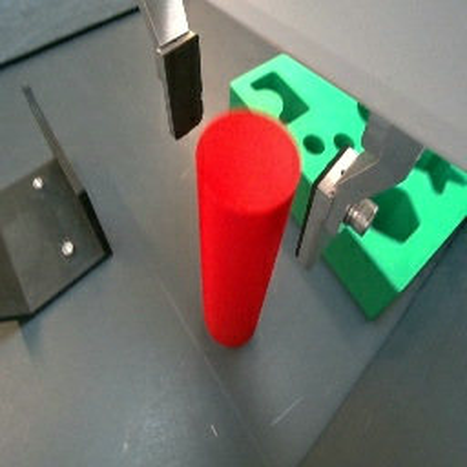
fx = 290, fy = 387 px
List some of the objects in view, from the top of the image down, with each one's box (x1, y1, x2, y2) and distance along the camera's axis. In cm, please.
green block with holes: [230, 55, 467, 319], 25.5 cm
black metal bracket: [0, 88, 111, 321], 27.7 cm
red cylinder: [197, 111, 301, 347], 13.1 cm

